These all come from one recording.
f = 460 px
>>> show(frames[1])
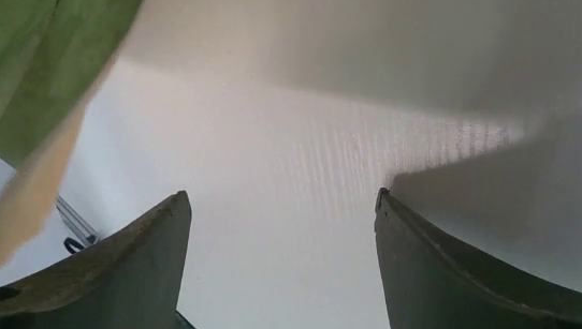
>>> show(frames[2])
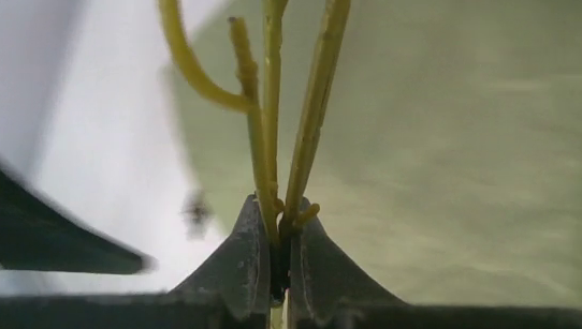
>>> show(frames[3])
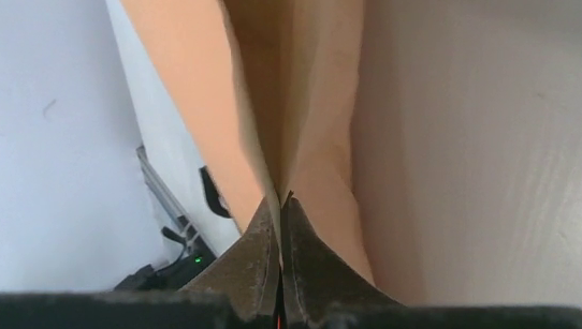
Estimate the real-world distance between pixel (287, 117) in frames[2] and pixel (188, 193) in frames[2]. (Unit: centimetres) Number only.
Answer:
13.8
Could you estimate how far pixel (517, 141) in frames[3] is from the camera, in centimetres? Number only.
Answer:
15.9
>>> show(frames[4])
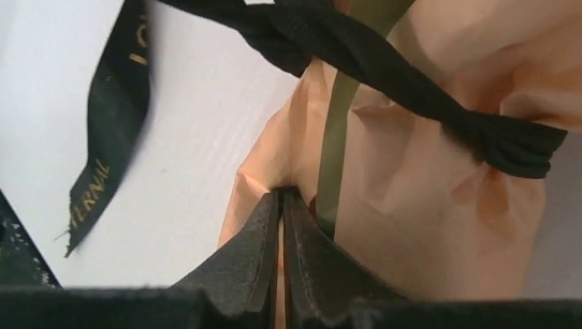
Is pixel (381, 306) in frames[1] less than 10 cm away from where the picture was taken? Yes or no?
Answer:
no
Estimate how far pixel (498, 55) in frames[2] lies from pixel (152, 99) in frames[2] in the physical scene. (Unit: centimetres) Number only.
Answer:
33.0
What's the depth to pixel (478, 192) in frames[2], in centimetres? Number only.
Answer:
26.1
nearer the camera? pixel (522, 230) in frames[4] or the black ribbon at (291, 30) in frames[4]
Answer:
black ribbon at (291, 30) in frames[4]
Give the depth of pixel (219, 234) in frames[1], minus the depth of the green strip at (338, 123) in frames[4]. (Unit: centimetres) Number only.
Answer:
16.2
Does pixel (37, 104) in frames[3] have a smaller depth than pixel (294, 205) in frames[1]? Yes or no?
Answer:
no
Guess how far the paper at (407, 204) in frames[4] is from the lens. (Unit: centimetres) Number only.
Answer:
10.4
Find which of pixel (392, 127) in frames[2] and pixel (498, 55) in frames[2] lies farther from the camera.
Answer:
pixel (392, 127) in frames[2]
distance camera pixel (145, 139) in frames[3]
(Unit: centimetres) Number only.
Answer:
74.2
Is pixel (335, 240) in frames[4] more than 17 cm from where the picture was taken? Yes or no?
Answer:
no
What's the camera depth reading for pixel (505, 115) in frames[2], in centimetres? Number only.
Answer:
25.2
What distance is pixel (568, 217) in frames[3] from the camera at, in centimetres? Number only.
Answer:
15.4
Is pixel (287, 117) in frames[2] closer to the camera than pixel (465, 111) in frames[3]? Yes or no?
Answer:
no
